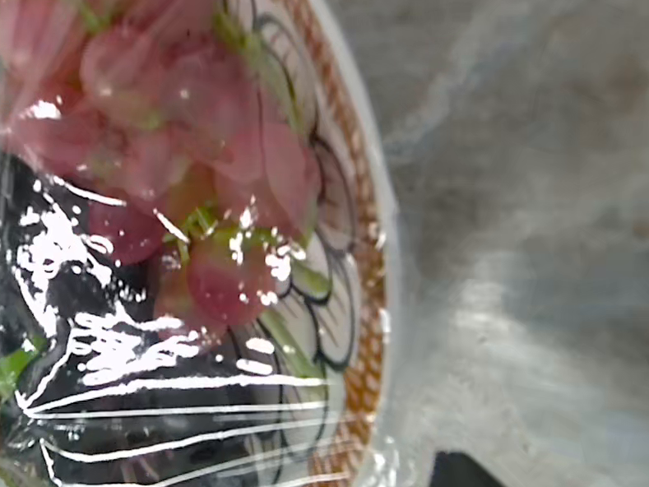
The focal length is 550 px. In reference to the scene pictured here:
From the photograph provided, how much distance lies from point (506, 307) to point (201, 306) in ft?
0.22

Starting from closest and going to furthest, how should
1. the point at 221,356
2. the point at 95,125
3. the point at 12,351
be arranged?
the point at 95,125 → the point at 221,356 → the point at 12,351

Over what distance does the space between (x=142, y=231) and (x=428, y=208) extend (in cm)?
6.5

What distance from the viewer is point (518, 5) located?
115 millimetres

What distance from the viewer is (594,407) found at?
0.14 m

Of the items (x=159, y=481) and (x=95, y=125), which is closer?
(x=95, y=125)

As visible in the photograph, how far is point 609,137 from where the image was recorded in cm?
11.8

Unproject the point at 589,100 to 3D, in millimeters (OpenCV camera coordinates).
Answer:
(47, -26, 117)

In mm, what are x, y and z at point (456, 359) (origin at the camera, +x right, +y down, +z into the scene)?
(28, 24, 145)

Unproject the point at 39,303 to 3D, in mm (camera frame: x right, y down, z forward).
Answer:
(-78, 16, 141)

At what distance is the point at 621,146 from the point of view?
118 mm

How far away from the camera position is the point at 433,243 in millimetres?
138

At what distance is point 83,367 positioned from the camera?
0.472 feet

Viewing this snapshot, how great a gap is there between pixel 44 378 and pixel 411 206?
0.11 metres

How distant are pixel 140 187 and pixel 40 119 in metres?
0.03

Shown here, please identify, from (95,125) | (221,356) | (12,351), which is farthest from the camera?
(12,351)

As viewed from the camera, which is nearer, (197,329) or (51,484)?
(197,329)

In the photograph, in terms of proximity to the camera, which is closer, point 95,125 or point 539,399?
point 95,125

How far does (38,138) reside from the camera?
110 mm

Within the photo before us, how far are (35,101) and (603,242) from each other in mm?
118

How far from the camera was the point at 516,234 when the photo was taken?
13.1 cm

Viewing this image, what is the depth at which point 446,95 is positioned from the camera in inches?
4.96

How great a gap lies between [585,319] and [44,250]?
0.396ft
